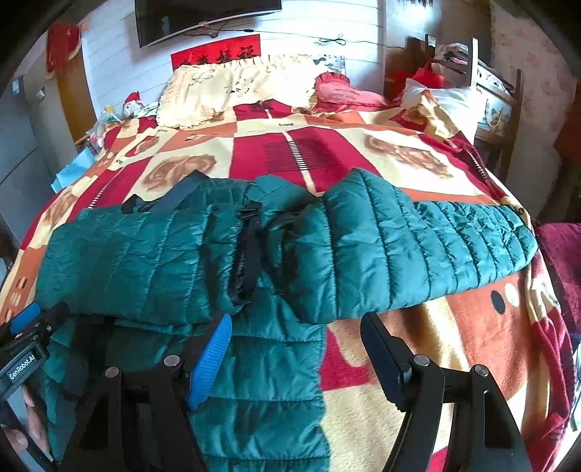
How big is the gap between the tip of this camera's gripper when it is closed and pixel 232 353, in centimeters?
6.4

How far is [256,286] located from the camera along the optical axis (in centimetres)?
19.0

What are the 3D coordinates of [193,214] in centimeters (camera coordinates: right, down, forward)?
(-11.0, -4.8, 22.8)

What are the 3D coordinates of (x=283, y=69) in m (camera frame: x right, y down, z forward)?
(-0.044, -0.899, 0.786)

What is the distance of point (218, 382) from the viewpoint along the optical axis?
140 mm

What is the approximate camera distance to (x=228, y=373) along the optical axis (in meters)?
0.144

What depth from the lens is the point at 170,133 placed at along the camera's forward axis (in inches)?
27.86

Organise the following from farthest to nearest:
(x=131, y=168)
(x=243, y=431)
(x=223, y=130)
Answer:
(x=223, y=130)
(x=131, y=168)
(x=243, y=431)

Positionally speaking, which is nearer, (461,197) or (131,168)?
(461,197)

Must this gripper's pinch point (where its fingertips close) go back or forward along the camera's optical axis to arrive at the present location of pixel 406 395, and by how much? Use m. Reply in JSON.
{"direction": "back", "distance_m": 0.070}

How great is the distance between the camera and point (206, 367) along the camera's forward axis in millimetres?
77

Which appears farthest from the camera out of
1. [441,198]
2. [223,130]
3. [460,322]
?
[223,130]

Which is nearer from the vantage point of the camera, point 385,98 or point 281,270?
point 281,270

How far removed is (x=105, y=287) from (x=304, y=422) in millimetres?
220

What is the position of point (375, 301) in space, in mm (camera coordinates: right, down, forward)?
(64, 34, 162)

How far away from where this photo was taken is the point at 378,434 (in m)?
0.123

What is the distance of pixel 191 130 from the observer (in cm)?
74.8

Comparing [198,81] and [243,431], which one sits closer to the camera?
[243,431]

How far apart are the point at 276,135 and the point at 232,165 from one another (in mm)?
187

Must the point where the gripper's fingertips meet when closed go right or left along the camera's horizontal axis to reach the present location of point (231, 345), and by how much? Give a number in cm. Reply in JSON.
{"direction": "left", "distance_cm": 4.8}

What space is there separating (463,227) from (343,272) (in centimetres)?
20.7

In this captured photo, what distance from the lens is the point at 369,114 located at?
2.234 feet

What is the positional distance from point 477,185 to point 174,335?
0.602 meters

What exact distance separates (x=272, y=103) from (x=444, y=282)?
0.934 meters

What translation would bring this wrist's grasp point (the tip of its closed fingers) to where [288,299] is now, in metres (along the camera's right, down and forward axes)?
(-0.005, -0.003, 0.052)

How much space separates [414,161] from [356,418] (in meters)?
0.479

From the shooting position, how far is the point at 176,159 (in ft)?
1.555
